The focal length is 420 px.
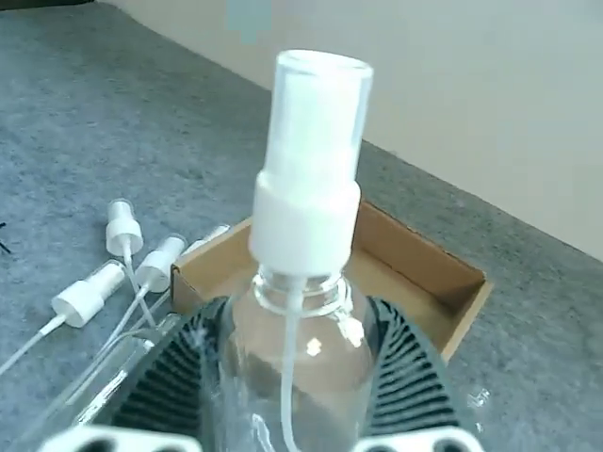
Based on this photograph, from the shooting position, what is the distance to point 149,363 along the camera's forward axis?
90 millimetres

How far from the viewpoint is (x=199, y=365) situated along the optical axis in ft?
0.308

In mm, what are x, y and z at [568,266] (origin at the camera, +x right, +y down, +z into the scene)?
(239, 38, 398)

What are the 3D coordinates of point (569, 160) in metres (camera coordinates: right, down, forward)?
(0.237, -0.061, 0.393)

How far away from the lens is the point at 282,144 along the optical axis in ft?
0.264

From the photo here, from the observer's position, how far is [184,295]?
251 mm

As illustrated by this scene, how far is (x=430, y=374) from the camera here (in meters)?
0.089

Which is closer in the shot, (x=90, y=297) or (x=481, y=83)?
(x=90, y=297)

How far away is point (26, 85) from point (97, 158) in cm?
15.1

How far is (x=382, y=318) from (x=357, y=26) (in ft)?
1.356

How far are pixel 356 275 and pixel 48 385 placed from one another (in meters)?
0.207

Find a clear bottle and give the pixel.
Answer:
(296,363)

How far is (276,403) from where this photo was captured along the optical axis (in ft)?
0.327

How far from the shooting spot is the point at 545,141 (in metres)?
0.396

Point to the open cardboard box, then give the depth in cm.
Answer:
(415, 267), 32.8 cm

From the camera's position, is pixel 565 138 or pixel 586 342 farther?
pixel 565 138

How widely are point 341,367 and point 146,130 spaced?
0.383 meters

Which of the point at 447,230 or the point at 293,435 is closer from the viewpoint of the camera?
the point at 293,435

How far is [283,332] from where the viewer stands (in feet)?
0.316
